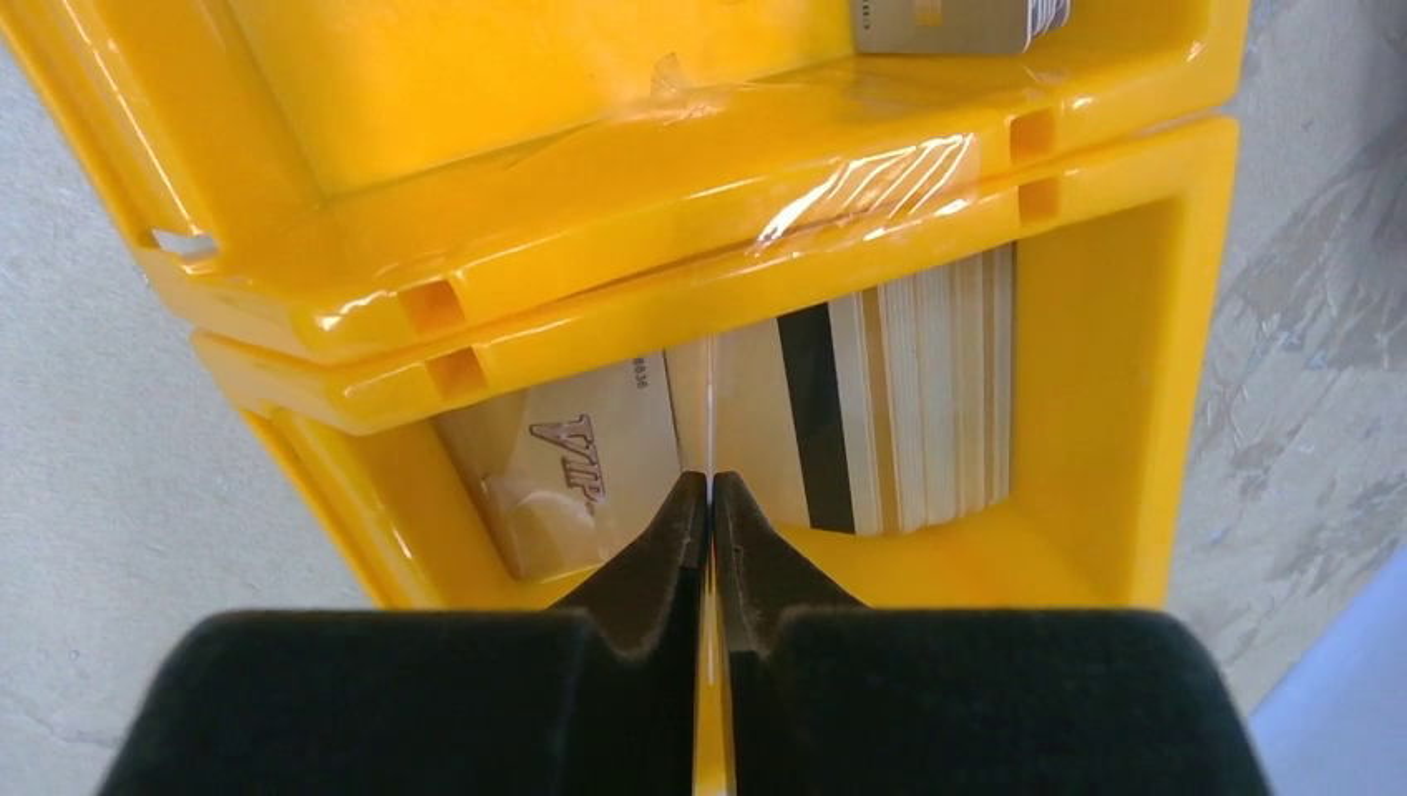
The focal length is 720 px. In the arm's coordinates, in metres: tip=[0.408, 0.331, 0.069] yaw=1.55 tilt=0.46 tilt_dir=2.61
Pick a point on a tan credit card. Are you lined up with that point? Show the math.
Tan credit card: pixel (564, 448)
Spot straight below the gripper: (671, 388)
Offset right in the picture ≈ -0.029 m
Offset up in the picture ≈ -0.016 m
Picture right, in the arm's axes = (cos(yaw), sin(yaw)) = (cos(1.55), sin(1.55)) = (0.021, 1.000)
Picture up, in the arm's axes = (-sin(yaw), cos(yaw)) = (-1.000, 0.021)
Move = offset right × picture right + offset up × picture up = -0.029 × (0.021, 1.000) + (-0.016) × (-1.000, 0.021) = (0.015, -0.029) m
New position = tip + move = (0.408, 0.331) + (0.015, -0.029) = (0.423, 0.302) m
Distance to move = √(0.015² + (-0.029)²) = 0.033 m
Lined up (within 0.02 m)? 0.033 ≥ 0.02, so no
